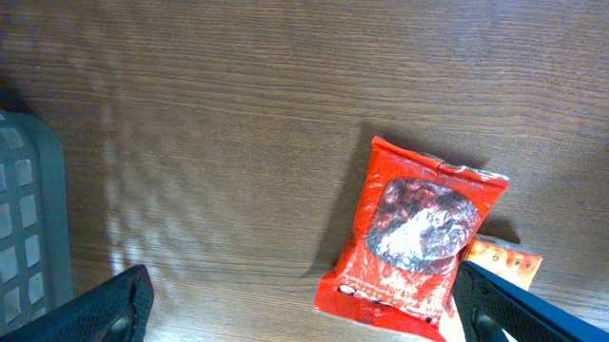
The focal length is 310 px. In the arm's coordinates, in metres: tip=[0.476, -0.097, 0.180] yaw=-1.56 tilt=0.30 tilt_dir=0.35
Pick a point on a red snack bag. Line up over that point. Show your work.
Red snack bag: pixel (428, 199)
Going straight down, the gripper lands at: (326, 172)
Error right in the picture ~ 0.083 m
Error up in the picture ~ -0.013 m
Picture right, in the arm's axes = (cos(yaw), sin(yaw)) = (cos(-1.56), sin(-1.56)) = (0.011, -1.000)
Picture up, in the arm's axes = (-sin(yaw), cos(yaw)) = (1.000, 0.011)
Move = error right * picture right + error up * picture up = 0.083 * (0.011, -1.000) + (-0.013) * (1.000, 0.011) = (-0.012, -0.083) m
Target = tip + move = (0.476, -0.097) + (-0.012, -0.083) = (0.464, -0.180) m
Length of the move = sqrt((-0.012)**2 + (-0.083)**2) = 0.084 m
Lined up to begin with (within 0.02 m)? 0.084 >= 0.02, so no
